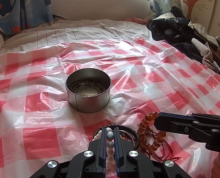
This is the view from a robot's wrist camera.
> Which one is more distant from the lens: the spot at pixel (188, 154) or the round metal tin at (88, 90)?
It would be the round metal tin at (88, 90).
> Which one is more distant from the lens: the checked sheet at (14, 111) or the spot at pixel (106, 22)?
It would be the spot at pixel (106, 22).
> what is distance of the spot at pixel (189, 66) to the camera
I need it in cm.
The spot at pixel (189, 66) sits about 46.8 centimetres away.
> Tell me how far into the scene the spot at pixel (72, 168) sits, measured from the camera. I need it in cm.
I'd say 5.8 centimetres.
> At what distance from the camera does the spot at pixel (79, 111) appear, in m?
Close to 0.237 metres.
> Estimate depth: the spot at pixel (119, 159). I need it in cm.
I'd say 7.1 centimetres.
